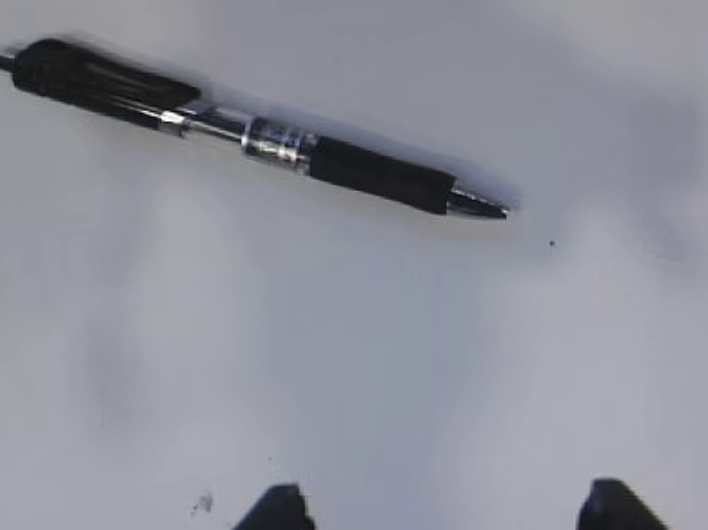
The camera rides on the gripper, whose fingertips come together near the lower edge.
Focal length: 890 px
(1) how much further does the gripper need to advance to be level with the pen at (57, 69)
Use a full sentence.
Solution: The along-axis distance from the fingertips to the pen at (57, 69) works out to 0.151 m.
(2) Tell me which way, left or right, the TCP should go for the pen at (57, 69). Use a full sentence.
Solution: In this image, the pen at (57, 69) sits on the gripper's left.
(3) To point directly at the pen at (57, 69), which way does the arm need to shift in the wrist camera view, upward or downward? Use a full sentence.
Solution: To be aimed dead at the pen at (57, 69), I should move in my camera view up.
